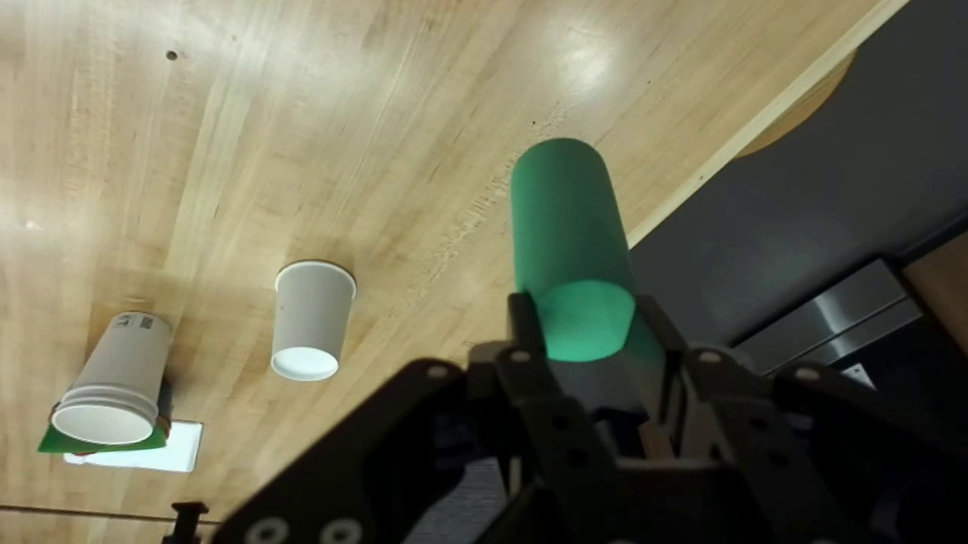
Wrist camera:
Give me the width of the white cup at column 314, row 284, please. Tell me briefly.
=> 6.2 centimetres, roughly.
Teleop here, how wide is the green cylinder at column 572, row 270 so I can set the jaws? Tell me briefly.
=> About 3.6 centimetres.
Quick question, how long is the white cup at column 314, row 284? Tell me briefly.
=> Roughly 11.1 centimetres.
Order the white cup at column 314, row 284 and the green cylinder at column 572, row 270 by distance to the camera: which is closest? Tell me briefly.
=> Closer: the green cylinder
